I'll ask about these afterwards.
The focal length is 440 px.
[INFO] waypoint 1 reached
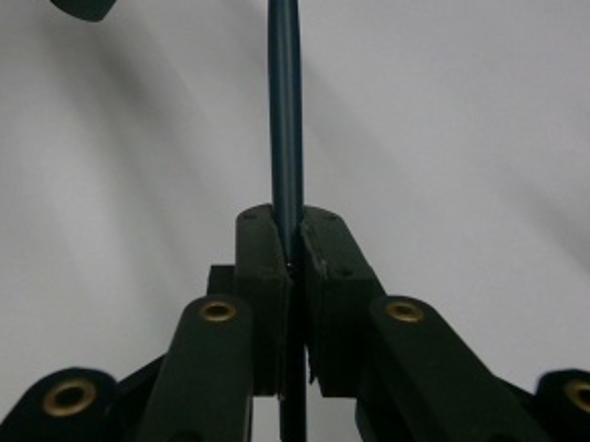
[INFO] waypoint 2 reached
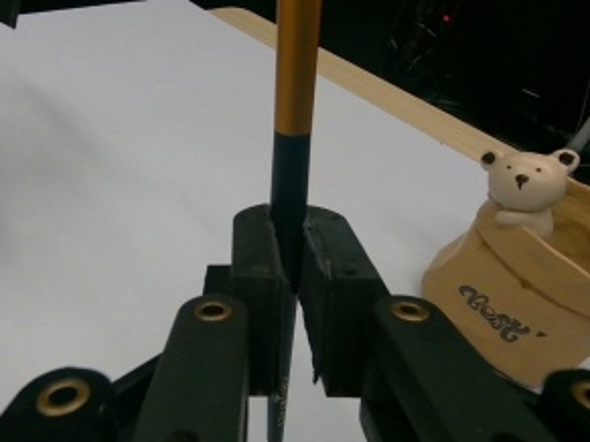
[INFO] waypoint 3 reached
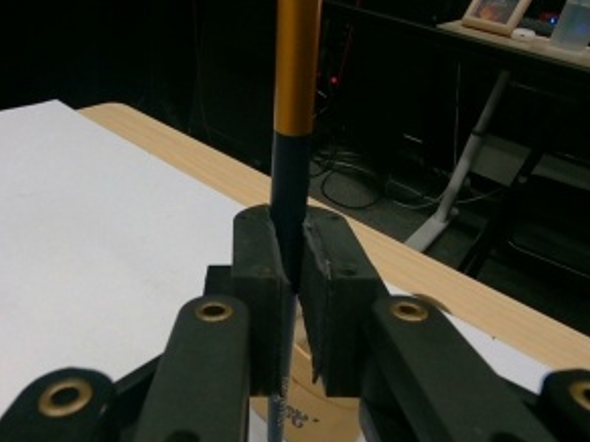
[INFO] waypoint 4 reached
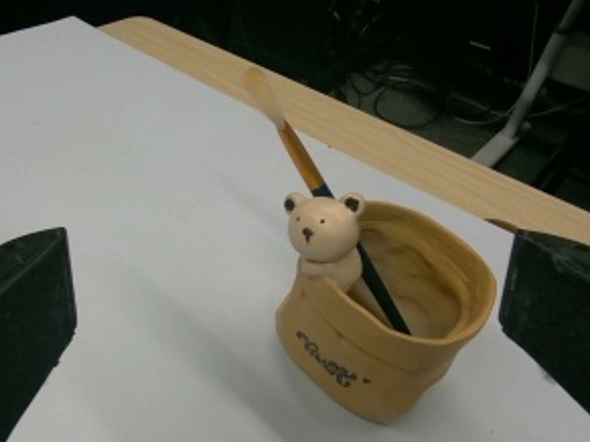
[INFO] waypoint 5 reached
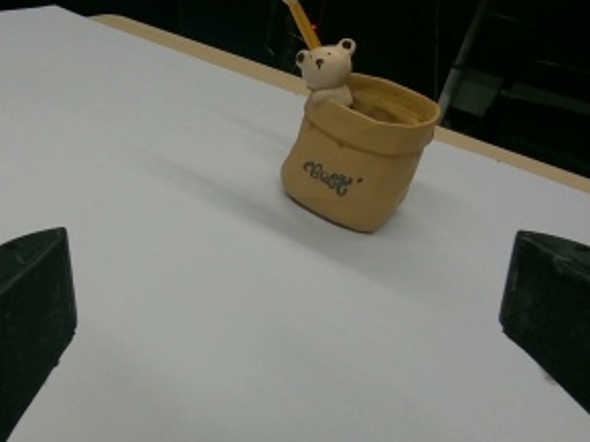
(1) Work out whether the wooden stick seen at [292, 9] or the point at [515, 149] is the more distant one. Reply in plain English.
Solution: The farther one is the point at [515, 149].
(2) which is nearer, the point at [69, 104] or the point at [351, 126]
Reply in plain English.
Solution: Closer: the point at [351, 126]
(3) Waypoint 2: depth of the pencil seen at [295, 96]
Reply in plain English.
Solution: It's 8.4 centimeters away.
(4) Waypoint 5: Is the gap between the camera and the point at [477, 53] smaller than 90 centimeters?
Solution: no
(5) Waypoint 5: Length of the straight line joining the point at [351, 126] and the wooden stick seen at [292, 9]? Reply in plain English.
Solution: 8.2 centimeters
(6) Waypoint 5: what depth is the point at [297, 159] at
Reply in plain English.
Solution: Roughly 28.3 centimeters.
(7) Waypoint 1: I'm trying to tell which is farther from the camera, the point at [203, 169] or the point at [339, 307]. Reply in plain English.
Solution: The point at [203, 169] is farther.
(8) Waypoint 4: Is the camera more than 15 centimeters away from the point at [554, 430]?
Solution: yes
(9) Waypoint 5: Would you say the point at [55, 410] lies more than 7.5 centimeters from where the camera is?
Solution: yes
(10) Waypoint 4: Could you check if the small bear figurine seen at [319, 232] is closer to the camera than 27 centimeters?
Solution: yes
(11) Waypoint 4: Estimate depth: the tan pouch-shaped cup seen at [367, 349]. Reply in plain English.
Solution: 17.5 centimeters or so.
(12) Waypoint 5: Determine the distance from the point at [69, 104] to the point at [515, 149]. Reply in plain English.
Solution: I'd say 95.0 centimeters.
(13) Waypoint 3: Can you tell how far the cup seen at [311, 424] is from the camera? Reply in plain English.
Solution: Maybe 23.6 centimeters.
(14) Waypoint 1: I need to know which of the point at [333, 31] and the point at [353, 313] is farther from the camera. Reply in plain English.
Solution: The farther one is the point at [333, 31].
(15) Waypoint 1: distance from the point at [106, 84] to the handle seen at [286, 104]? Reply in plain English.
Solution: 15.6 centimeters or so.
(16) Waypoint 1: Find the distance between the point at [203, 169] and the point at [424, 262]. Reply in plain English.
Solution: It's about 9.9 centimeters.
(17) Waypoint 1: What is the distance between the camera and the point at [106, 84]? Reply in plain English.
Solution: Close to 20.5 centimeters.
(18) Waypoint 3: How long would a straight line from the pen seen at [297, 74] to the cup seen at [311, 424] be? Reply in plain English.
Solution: That's roughly 20.4 centimeters.
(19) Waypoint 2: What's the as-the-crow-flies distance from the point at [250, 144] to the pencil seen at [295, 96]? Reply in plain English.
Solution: 26.3 centimeters or so.
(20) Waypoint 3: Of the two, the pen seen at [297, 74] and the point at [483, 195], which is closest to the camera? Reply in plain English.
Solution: I'd say the pen seen at [297, 74].
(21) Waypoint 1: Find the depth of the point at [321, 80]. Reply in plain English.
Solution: Roughly 23.5 centimeters from the viewpoint.
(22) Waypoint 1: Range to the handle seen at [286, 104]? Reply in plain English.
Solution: Around 8.5 centimeters.
